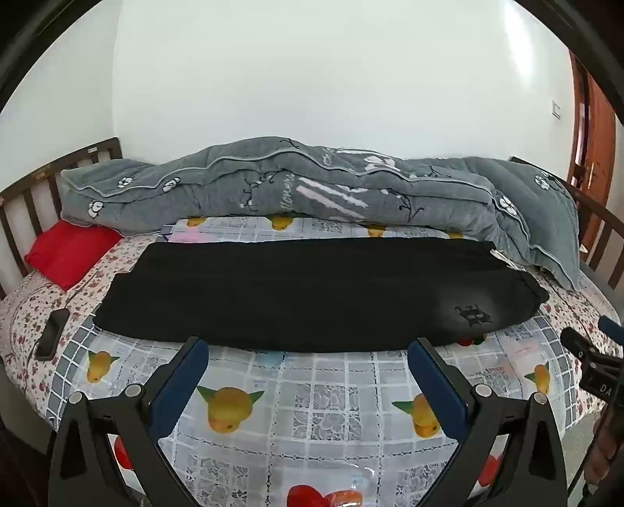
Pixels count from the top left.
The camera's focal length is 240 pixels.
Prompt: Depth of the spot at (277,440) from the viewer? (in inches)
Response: 8.6 inches

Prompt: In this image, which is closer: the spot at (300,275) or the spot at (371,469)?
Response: the spot at (371,469)

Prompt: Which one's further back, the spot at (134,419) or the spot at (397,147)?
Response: the spot at (397,147)

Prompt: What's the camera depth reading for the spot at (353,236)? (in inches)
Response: 23.4 inches

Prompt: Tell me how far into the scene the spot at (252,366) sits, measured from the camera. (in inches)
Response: 11.8 inches

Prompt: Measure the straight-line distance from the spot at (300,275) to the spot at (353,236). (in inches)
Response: 8.8 inches

